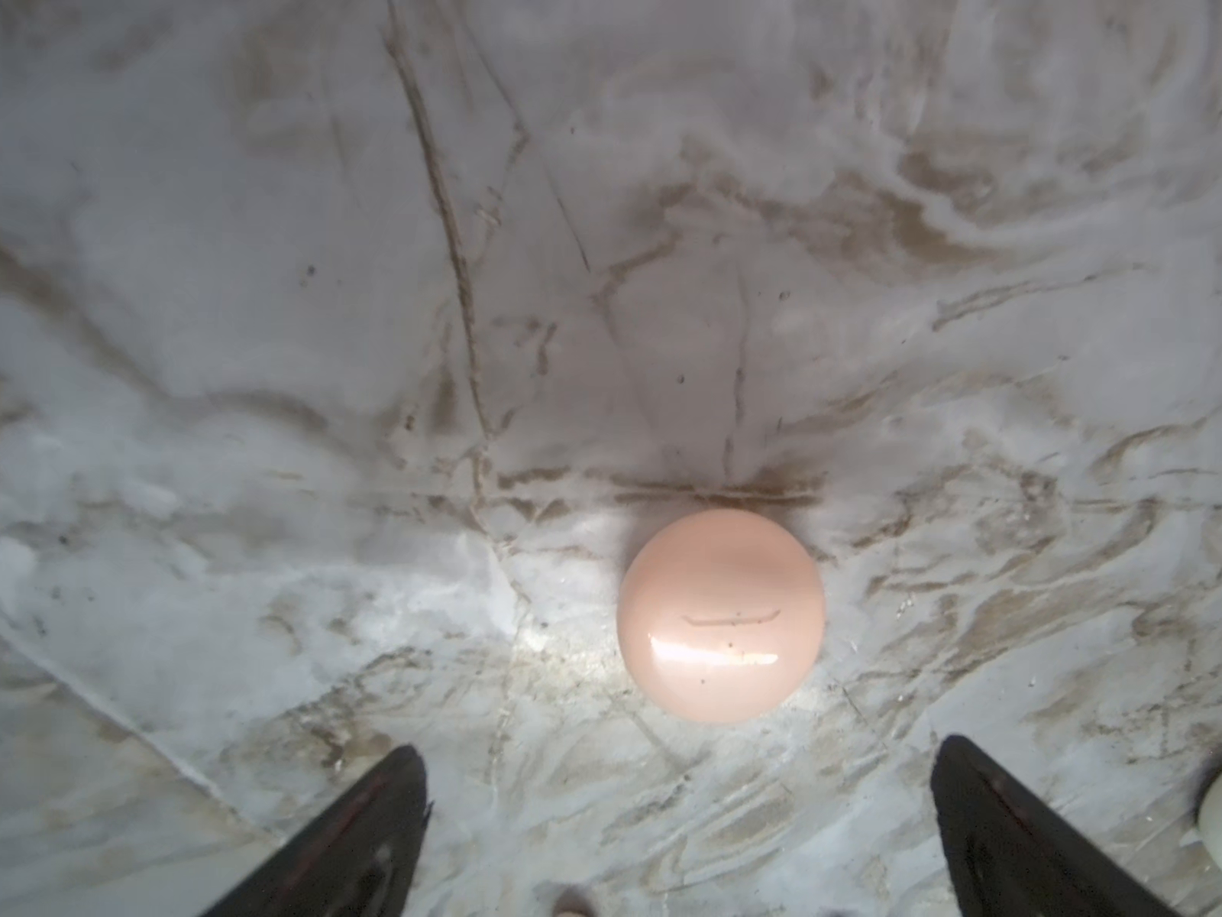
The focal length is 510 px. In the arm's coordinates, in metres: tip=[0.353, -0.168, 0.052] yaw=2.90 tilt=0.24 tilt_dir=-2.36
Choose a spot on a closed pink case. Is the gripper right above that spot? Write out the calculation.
Closed pink case: pixel (722, 616)
Going straight down, the gripper lands at: (658, 695)
Offset right in the picture ≈ 0.014 m
Offset up in the picture ≈ 0.019 m
Picture right, in the arm's axes = (cos(yaw), sin(yaw)) = (cos(2.90), sin(2.90)) = (-0.971, 0.239)
Picture up, in the arm's axes = (-sin(yaw), cos(yaw)) = (-0.239, -0.971)
Move = offset right · picture right + offset up · picture up = 0.014 · (-0.971, 0.239) + 0.019 · (-0.239, -0.971) = (-0.018, -0.015) m
Target = tip + move = (0.353, -0.168) + (-0.018, -0.015) = (0.335, -0.183) m
Distance to move = √((-0.018)² + (-0.015)²) = 0.023 m
Lined up (within 0.02 m)? 0.023 ≥ 0.02, so no
